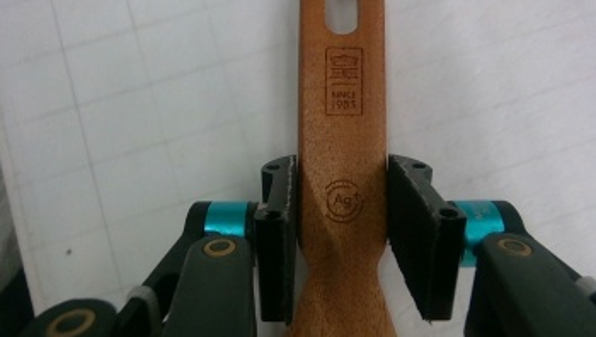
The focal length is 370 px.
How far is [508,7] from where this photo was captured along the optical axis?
11.8cm

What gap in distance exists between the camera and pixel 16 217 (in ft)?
0.376

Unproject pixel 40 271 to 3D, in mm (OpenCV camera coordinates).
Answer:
(-78, 31, 112)

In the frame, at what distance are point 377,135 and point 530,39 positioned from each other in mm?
71

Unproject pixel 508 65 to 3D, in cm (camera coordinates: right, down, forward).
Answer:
(6.6, -3.3, 11.5)

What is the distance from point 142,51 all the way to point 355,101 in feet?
0.245

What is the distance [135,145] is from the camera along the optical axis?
0.117 meters

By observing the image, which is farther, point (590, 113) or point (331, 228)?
point (590, 113)

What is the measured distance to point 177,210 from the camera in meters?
0.114

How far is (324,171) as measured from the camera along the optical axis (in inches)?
3.38

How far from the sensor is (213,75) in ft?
0.390

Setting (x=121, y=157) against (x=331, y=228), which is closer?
(x=331, y=228)

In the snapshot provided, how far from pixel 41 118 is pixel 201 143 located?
0.052 meters

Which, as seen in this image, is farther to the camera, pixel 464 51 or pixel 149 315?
pixel 464 51

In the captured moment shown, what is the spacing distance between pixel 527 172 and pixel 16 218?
15.7cm

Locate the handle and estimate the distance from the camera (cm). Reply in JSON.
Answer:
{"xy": [343, 97], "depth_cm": 8.8}

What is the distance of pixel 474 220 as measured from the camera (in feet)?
0.229

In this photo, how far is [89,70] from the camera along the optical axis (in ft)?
0.393
